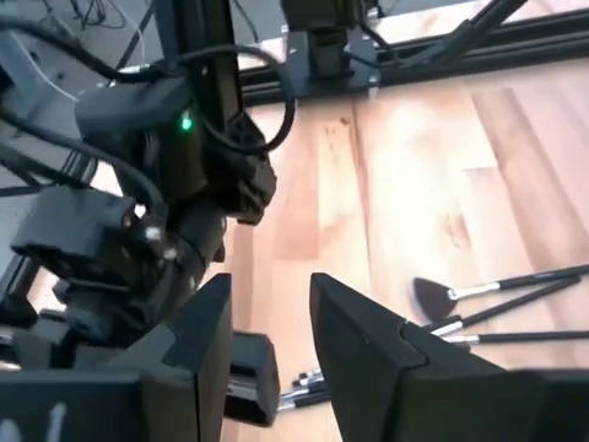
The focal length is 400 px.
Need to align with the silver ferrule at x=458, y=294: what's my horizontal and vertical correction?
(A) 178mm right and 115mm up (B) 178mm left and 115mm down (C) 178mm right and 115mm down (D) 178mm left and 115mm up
(C)
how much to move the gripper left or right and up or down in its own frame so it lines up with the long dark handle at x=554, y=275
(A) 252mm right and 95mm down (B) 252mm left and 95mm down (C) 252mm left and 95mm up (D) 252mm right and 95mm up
(A)
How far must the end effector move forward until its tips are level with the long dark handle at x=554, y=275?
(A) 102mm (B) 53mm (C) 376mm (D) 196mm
(D)
